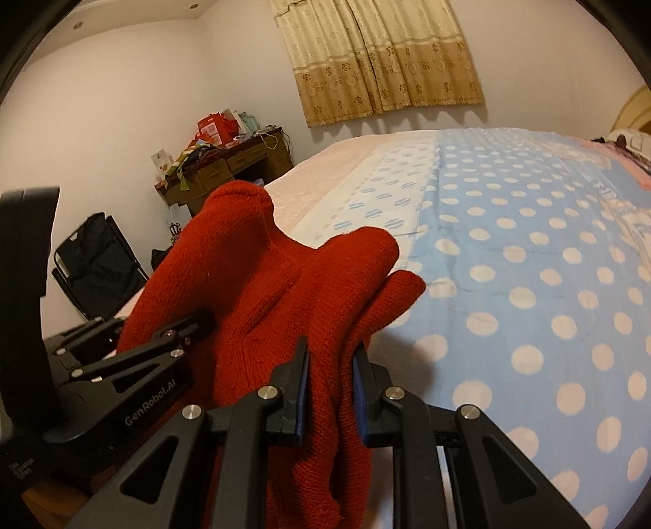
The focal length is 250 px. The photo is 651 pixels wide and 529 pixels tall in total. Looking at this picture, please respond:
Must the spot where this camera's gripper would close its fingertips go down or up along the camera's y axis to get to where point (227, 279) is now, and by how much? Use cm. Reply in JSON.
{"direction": "up", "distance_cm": 3.7}

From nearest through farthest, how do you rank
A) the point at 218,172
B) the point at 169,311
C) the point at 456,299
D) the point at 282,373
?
1. the point at 282,373
2. the point at 169,311
3. the point at 456,299
4. the point at 218,172

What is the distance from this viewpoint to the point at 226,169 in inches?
64.30

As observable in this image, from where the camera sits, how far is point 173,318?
139mm

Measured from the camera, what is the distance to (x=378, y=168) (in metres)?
0.609

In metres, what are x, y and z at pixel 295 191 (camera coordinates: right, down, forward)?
(-0.086, -0.238, 0.642)

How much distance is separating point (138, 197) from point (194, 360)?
2.110 metres

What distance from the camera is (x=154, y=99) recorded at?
4.523ft

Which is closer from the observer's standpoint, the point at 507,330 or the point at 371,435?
the point at 371,435

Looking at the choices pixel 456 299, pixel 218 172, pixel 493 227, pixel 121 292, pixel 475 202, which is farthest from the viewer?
pixel 218 172

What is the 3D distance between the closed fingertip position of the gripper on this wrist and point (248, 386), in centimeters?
5.2

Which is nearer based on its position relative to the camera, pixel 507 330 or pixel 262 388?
pixel 262 388

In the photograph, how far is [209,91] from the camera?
183.4cm

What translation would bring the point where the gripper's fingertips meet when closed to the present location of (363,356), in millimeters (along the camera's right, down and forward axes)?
(13, -6, -32)

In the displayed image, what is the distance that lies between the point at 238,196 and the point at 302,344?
0.523 feet

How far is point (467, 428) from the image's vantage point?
2.19 inches

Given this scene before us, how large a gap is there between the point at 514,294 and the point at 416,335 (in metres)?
0.115

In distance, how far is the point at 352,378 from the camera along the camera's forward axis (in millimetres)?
95

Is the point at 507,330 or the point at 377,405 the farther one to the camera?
the point at 507,330

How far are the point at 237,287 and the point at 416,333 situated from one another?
0.505ft

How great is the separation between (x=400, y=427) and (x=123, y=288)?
1.871 meters

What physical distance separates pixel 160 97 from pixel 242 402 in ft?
8.647

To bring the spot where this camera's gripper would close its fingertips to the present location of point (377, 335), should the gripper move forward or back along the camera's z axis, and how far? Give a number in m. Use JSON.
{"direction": "forward", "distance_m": 0.091}

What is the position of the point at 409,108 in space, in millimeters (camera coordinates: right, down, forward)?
(668, -1405, 1608)

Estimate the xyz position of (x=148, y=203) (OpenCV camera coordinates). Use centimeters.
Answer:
(-147.0, -63.3, 159.6)

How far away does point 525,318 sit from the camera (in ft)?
0.572

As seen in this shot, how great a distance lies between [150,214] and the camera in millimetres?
1632
